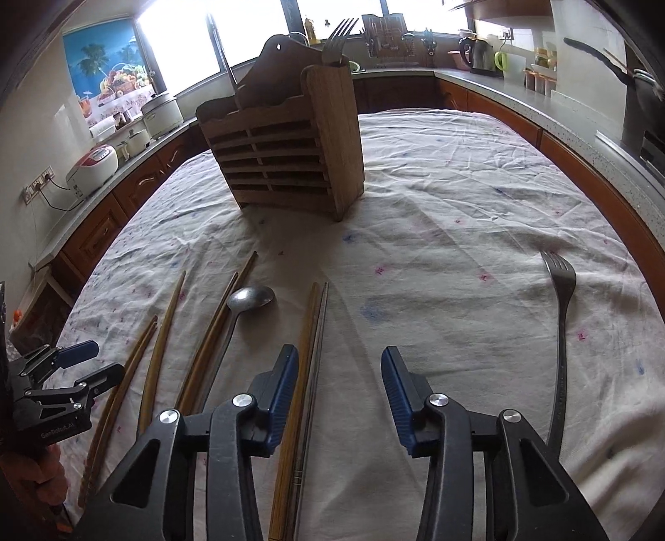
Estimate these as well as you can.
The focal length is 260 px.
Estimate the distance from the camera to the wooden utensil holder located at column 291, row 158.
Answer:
198 millimetres.
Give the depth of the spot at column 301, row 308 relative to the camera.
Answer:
173 millimetres.
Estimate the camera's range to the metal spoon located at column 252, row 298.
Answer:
177 millimetres.
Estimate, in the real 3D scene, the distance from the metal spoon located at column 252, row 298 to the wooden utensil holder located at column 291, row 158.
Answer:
121 millimetres.
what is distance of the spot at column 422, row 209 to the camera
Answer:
217 millimetres.
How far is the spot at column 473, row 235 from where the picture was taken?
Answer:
186 millimetres.
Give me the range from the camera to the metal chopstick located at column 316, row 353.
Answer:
149 millimetres.
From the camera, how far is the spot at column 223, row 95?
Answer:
1449 millimetres.
